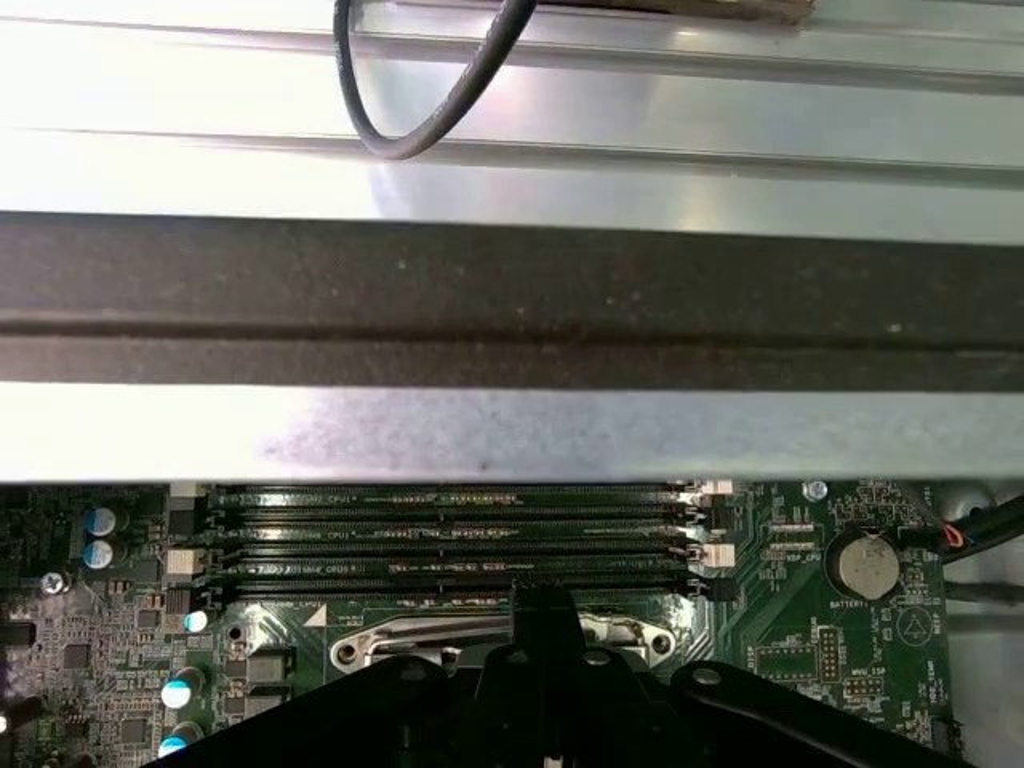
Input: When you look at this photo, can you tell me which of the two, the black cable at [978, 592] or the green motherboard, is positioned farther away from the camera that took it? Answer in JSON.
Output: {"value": "black cable"}
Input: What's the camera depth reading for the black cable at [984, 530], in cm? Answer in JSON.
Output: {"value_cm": 21.9}
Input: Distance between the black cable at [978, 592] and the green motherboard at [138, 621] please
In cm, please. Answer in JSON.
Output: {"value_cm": 27.9}
